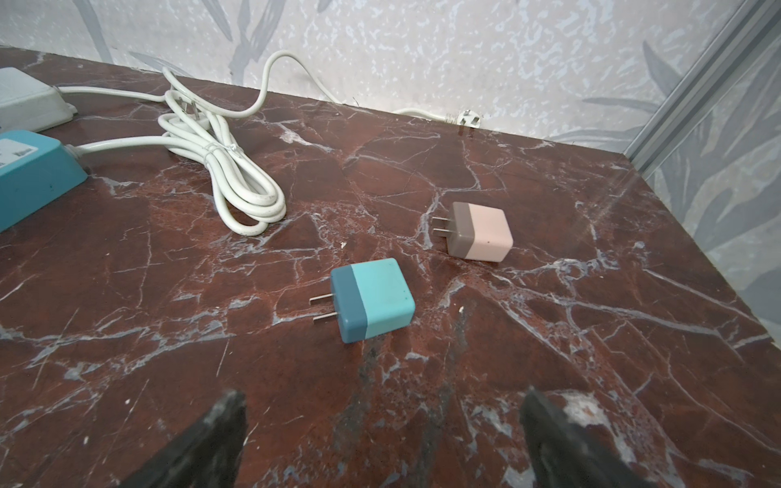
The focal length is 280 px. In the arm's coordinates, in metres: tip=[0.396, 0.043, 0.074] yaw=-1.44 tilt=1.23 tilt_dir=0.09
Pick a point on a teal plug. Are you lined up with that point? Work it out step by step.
Teal plug: at (372, 300)
Going straight down, the gripper lands at: (364, 444)
Offset right in the image ≈ 0.001 m
Offset up in the image ≈ 0.063 m
Image right, in the arm's axes = (cos(yaw), sin(yaw)) = (cos(-1.44), sin(-1.44)) = (0.130, -0.991)
Image up, in the arm's axes = (-sin(yaw), cos(yaw)) = (0.991, 0.130)
Move = offset right × image right + offset up × image up = 0.001 × (0.130, -0.991) + 0.063 × (0.991, 0.130) = (0.063, 0.007) m
New position = tip + move = (0.396, 0.043) + (0.063, 0.007) = (0.459, 0.050) m
Distance to move = √(0.063² + 0.007²) = 0.063 m
Lined up (within 0.02 m)? 0.063 ≥ 0.02, so no
